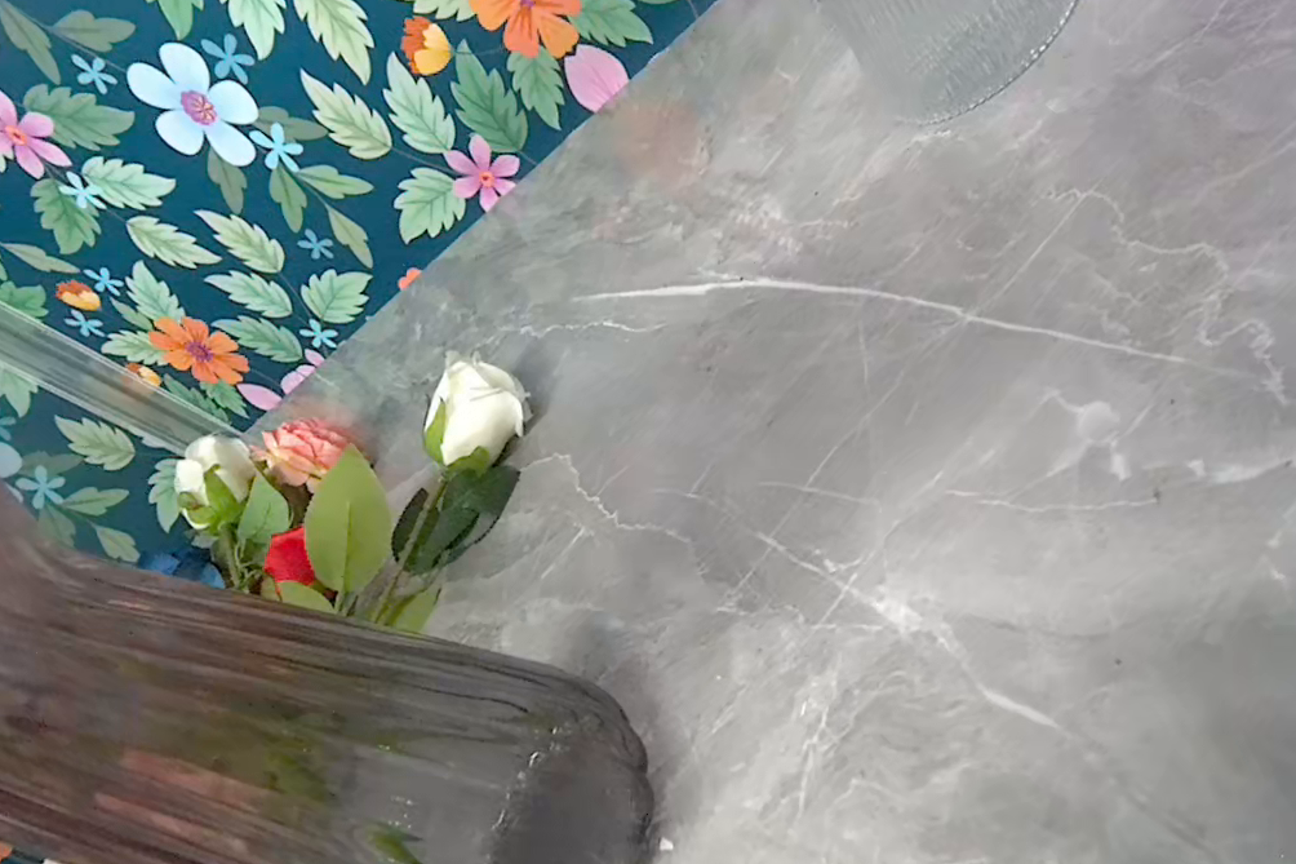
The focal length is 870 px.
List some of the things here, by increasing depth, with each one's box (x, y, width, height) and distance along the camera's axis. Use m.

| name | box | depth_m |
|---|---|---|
| white rose | [426, 356, 102, 110] | 0.437 |
| pink rose | [261, 420, 93, 68] | 0.546 |
| white rose | [176, 435, 78, 70] | 0.550 |

